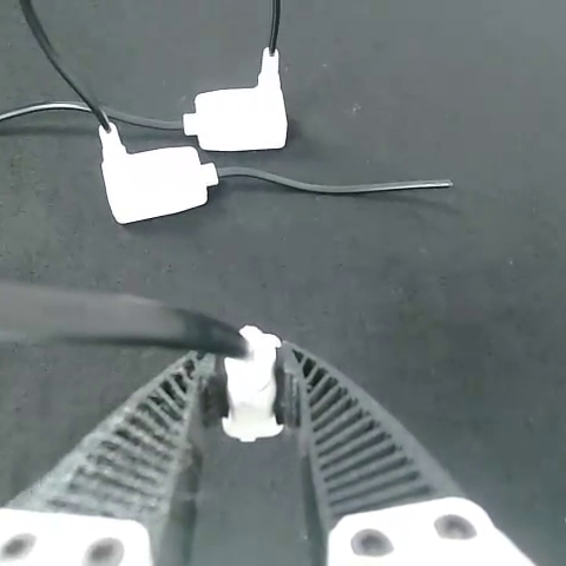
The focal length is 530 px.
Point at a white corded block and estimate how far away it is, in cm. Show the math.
Pixel: (157, 184)
Endpoints: (102, 177), (198, 157)
Span in the image = √((198 − 102)² + (177 − 157)²) = 98 px
Actual span ≈ 4.7 cm
Distance = focal length × actual span ÷ span in the image = 530 × 4.7 ÷ 98 = 25.4 cm
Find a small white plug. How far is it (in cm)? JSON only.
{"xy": [251, 401], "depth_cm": 12.1}
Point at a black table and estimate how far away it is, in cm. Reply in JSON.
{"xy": [507, 294], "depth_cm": 26.9}
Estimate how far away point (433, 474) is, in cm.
8.7
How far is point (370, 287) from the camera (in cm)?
26.6
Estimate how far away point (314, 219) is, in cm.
27.7
